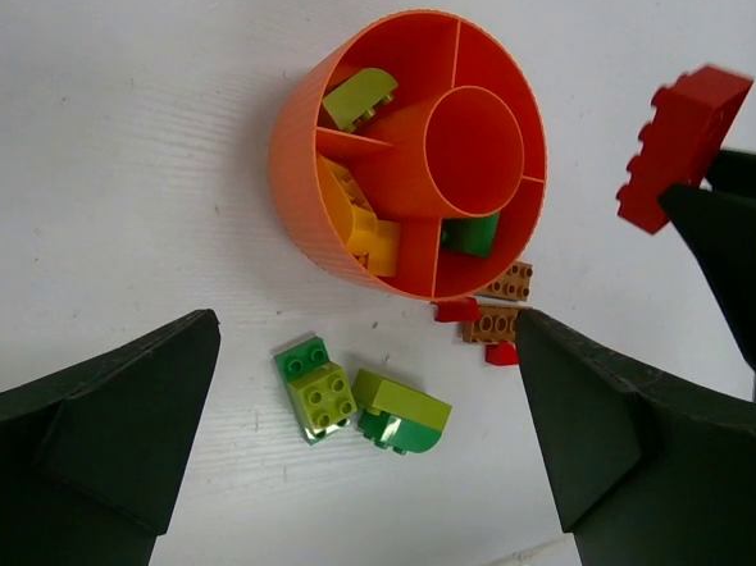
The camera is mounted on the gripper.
What 3D move in camera directions (left/right, up/down, forward/back) takes the green lego at pixel (395,432) to the position of the lime-on-green lego at pixel (377,393)?
Answer:
Left: 12 mm; up: 28 mm; back: 8 mm.
Toward which side of the photo does the small red lego at pixel (454,310) have to be moved to sit in line with the gripper?
Answer:
Left.
Does 60 mm of forward motion overshoot the small red lego at pixel (454,310), in terms of where the gripper's fingertips end up? Reply YES or NO.
Answer:
NO.
Relative to the small red lego at pixel (454,310), is the green lego at pixel (395,432) up or down in the image?
Answer:
Down.
